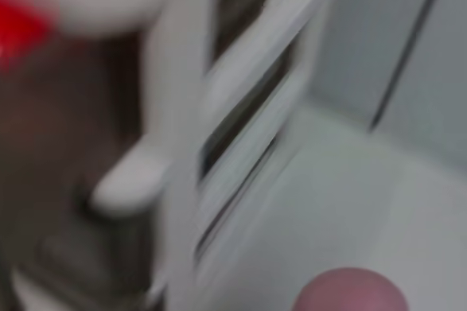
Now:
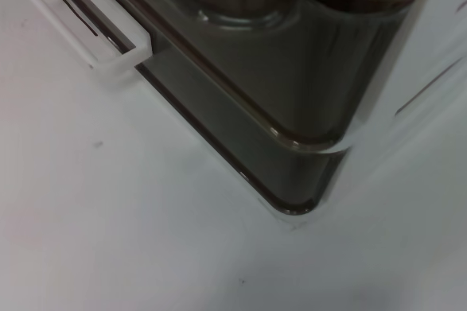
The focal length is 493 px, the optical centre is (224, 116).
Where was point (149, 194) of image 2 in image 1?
out of view
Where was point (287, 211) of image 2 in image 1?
out of view
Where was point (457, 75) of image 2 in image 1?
[266, 173]
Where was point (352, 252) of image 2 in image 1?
out of view
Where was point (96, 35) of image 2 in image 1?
out of view
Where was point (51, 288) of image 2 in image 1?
out of view
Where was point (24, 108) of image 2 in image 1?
out of view
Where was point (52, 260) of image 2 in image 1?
out of view
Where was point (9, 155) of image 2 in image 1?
out of view
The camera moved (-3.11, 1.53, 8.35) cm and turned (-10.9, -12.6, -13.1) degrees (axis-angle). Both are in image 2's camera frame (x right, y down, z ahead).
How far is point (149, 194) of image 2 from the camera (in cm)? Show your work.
Match in image 1: out of view, so can't triangulate
Estimated depth ≈ 30.8 cm
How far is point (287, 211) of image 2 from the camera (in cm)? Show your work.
Match in image 1: out of view, so can't triangulate
Estimated depth ≈ 28.5 cm
